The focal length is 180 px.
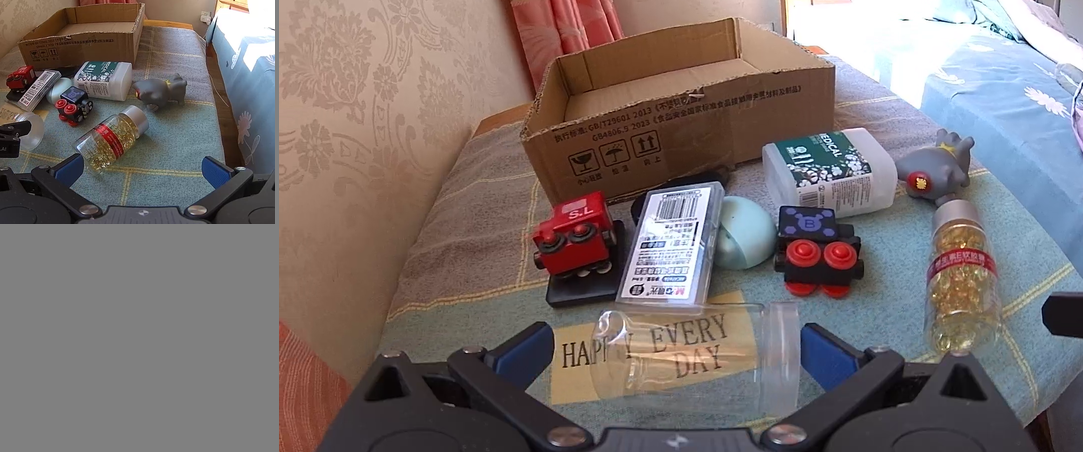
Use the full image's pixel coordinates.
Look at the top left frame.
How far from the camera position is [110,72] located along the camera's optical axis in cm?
27.6

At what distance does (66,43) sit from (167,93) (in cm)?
21.2

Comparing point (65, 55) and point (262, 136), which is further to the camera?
point (262, 136)

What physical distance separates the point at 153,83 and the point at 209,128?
0.348ft

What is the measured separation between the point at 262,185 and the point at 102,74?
0.25 m

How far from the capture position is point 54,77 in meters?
0.29

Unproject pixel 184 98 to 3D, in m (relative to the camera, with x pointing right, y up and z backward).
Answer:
(0.079, 0.023, -0.300)

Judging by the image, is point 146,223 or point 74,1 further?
point 74,1

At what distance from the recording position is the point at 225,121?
94.0 cm

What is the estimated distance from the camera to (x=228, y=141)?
2.749 ft

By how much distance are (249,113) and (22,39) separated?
32.15 inches

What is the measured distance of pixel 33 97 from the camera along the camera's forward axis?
0.27 metres

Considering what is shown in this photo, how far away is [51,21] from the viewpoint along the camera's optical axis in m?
0.42

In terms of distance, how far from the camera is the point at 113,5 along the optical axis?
1.541 ft

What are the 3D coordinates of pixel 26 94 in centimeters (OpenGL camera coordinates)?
(-20.0, 3.1, -28.7)

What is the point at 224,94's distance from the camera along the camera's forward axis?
1.08 metres

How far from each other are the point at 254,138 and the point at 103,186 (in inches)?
24.97

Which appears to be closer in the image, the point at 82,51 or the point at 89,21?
the point at 82,51

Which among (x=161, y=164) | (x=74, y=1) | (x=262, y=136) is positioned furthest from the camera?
(x=74, y=1)

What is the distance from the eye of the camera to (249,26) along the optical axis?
87.2 cm

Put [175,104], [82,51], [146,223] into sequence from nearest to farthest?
[146,223], [175,104], [82,51]

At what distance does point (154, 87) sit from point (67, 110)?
125 millimetres

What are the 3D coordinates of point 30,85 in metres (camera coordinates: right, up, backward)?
(-0.212, 0.053, -0.320)
